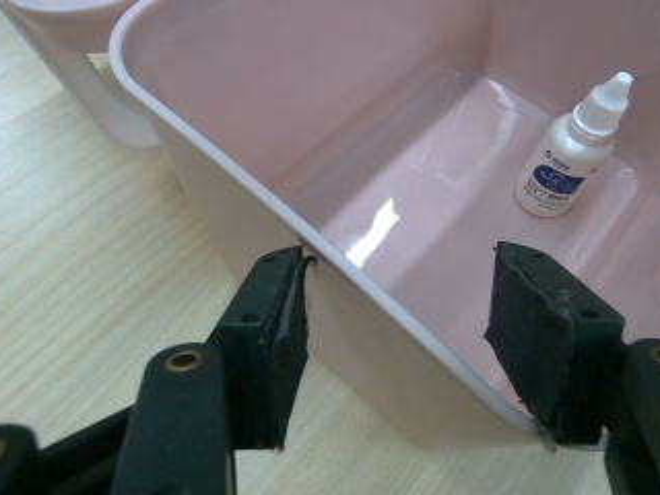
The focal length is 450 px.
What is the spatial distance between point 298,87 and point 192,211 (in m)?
0.087

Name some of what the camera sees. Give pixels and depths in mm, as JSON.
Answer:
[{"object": "box", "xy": [238, 114], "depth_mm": 197}, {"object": "small white dropper bottle", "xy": [566, 155], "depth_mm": 203}]

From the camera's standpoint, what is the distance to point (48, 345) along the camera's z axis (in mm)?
214

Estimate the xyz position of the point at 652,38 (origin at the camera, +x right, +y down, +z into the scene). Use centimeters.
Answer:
(15.7, -10.2, 20.4)

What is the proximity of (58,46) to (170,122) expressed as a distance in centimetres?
13.7

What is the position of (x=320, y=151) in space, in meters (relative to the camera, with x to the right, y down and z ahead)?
(-0.005, -0.053, 0.247)

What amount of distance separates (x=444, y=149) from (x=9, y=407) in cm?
24.7

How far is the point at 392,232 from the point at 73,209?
6.66 inches

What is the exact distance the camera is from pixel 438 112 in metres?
0.272

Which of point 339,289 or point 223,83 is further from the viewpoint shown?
point 223,83

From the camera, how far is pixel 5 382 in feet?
0.677

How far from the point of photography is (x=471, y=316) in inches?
8.43

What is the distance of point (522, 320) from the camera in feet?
0.273

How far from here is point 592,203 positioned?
24.4 centimetres

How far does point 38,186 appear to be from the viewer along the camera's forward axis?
253 mm

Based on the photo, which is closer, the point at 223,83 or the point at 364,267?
the point at 223,83

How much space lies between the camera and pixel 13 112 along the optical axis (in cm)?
27.8

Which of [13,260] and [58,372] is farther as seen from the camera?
[13,260]
